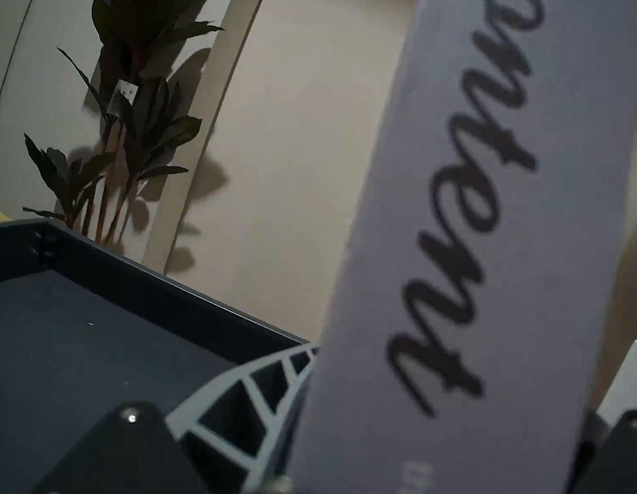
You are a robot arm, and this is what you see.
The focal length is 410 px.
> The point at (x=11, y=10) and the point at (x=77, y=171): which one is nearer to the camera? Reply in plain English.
That would be the point at (x=77, y=171).
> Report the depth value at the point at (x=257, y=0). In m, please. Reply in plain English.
The camera is 1.62 m from the point at (x=257, y=0).
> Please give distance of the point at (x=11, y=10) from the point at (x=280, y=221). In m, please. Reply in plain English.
Estimated: 1.77 m.
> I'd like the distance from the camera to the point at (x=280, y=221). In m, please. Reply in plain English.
The point at (x=280, y=221) sits about 1.74 m away.
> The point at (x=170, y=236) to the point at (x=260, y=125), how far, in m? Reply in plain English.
Straight line: 0.62 m.
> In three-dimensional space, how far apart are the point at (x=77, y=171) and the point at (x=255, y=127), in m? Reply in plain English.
It's about 0.70 m.
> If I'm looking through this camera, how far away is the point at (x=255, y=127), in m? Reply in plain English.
1.72 m.
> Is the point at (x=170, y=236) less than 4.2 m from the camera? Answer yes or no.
yes
